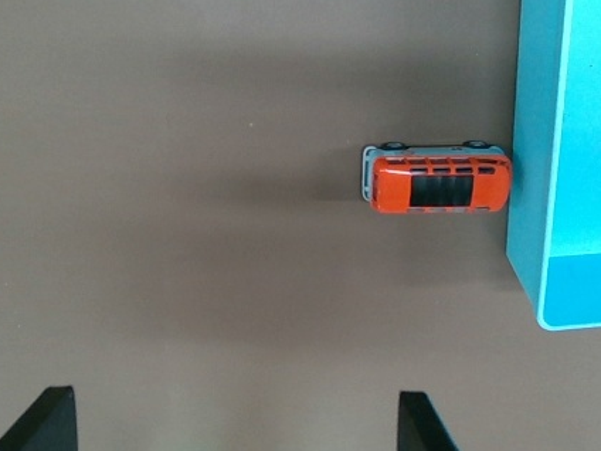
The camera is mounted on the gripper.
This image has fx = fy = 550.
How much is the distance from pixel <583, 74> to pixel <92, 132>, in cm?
43 cm
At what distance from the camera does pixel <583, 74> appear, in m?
0.47 m
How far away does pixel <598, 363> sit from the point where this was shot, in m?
0.60 m
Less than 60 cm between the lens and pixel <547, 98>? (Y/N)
Y
